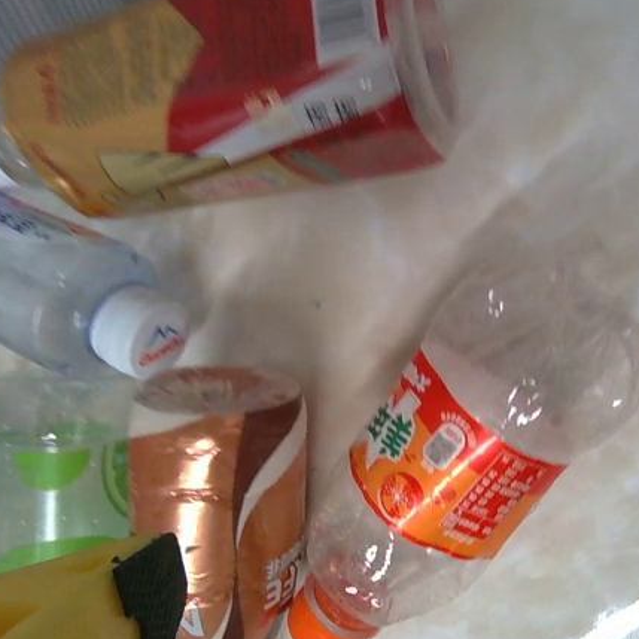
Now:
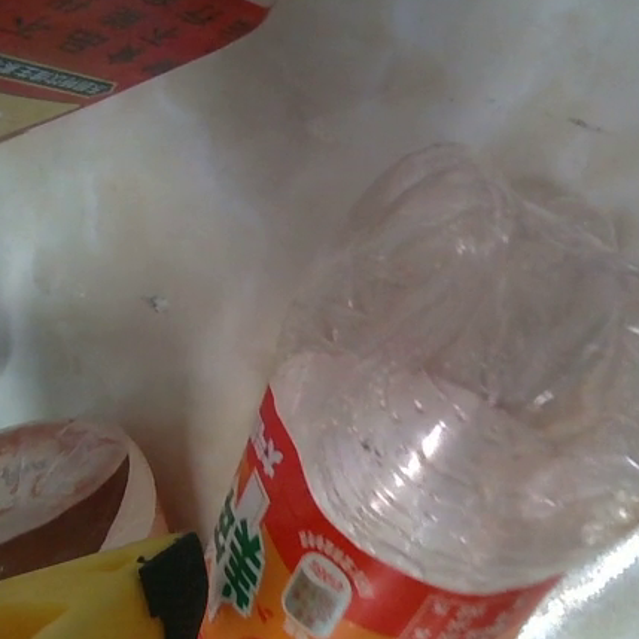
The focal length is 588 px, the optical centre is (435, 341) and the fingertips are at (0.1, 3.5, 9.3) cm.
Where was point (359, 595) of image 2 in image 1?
[468, 446]
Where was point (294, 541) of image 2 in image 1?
[436, 418]
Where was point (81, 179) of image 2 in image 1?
[291, 225]
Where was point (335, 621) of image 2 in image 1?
[451, 460]
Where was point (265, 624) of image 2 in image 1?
[409, 463]
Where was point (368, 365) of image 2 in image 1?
[484, 344]
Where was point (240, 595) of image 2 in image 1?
[393, 450]
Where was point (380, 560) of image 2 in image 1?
[483, 428]
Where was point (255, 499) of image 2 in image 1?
[409, 403]
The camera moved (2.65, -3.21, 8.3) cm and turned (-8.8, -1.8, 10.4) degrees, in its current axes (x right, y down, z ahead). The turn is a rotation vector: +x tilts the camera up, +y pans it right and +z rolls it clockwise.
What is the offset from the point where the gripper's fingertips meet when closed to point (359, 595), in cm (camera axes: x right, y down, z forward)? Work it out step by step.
Match in image 1: (468, 446)
Lens distortion: small
Without the rotation = (468, 446) rotated by (8.8, 1.8, -10.4) degrees = (496, 346)
Shift in y = 346 - 595 = -249 px
Pixels from centre = 346 - 341 = 5 px
Depth = (focal length · move down - pixels from centre · move ahead) / shift = (588 · (-3.21) - 5 · 8.3) / (-249) = (-1887.48 - 41.5) / (-249) = -1928.98 / (-249) = 7.7 cm
Right of the camera = (x - centre x) · depth / focal length = (359 - 435) · 7.7 / 588 = -1.0 cm
Down from the camera = (y - centre y) · depth / focal length = (595 - 341) · 7.7 / 588 = 3.3 cm
Offset = (right, down, depth) - fingertips = (-1.0, 3.3, 7.7) - (0.1, 3.5, 9.3) = (-1.1, -0.2, -1.6) cm
Would closing now pinch that exact spot? yes
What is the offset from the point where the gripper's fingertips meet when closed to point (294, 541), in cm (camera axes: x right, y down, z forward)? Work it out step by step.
Match in image 1: (436, 418)
Lens distortion: small
Without the rotation = (436, 418) rotated by (8.8, 1.8, -10.4) degrees = (460, 325)
Shift in y = 325 - 541 = -216 px
Pixels from centre = 325 - 341 = -16 px
Depth = (focal length · move down - pixels from centre · move ahead) / shift = (588 · (-3.21) - (-16) · 8.3) / (-216) = (-1887.48 - (-132.8)) / (-216) = -1754.68 / (-216) = 8.1 cm
Right of the camera = (x - centre x) · depth / focal length = (294 - 435) · 8.1 / 588 = -1.9 cm
Down from the camera = (y - centre y) · depth / focal length = (541 - 341) · 8.1 / 588 = 2.8 cm
Offset = (right, down, depth) - fingertips = (-1.9, 2.8, 8.1) - (0.1, 3.5, 9.3) = (-2.0, -0.7, -1.2) cm
Would closing now pinch that exact spot? maybe
